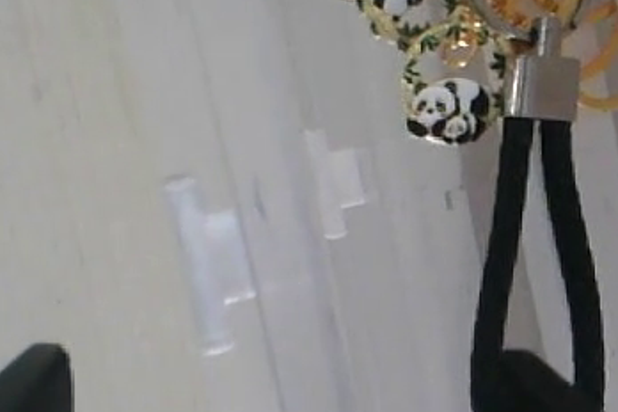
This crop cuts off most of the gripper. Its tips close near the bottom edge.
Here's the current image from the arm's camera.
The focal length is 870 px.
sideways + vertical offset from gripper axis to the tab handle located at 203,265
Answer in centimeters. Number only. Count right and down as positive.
-2.5, 3.8

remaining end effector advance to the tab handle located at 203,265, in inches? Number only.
4.7

